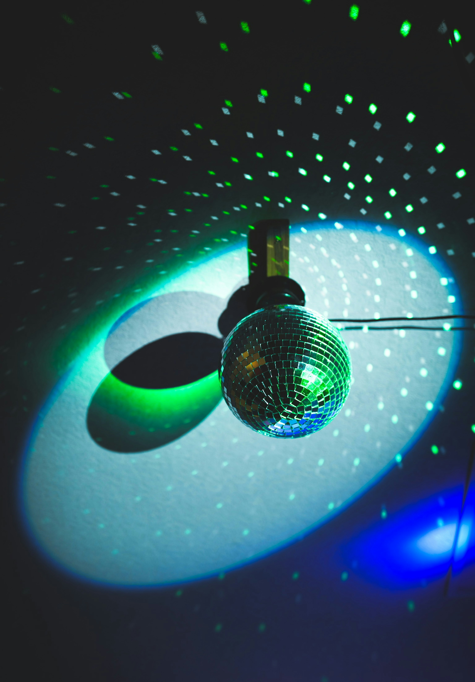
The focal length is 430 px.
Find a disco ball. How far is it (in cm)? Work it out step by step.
Location: (285, 372)
Edges: (252, 313), (317, 430)
Apparent size = √((317 − 252)² + (430 − 313)²) = 134 px
True size ≈ 20.0 cm
Depth = focal length × true size / apparent size = 430 × 20.0 / 134 = 64.2 cm
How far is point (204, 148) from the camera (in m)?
0.816
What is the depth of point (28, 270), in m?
0.920
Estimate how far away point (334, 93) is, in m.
0.765
